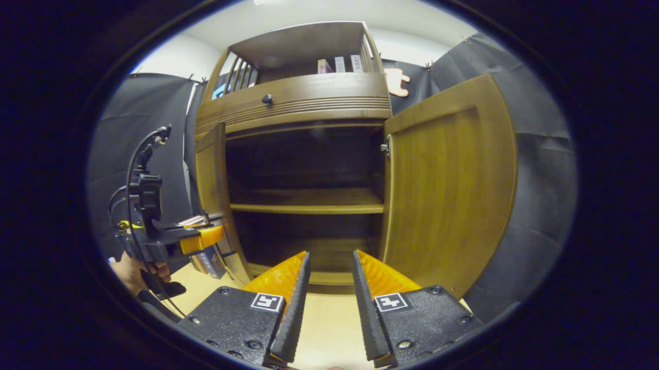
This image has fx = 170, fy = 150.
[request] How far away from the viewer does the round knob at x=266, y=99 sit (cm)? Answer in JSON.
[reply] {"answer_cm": 31.6}
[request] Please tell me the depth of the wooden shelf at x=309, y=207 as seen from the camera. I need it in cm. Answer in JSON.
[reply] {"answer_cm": 41.0}
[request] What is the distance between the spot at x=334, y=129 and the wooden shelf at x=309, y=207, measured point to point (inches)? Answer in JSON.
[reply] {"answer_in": 9.2}
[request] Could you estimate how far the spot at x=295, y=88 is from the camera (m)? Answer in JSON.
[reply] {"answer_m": 0.322}
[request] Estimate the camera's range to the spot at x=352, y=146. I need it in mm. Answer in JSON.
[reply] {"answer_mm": 651}
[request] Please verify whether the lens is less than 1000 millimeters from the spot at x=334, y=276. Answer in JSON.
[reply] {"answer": true}
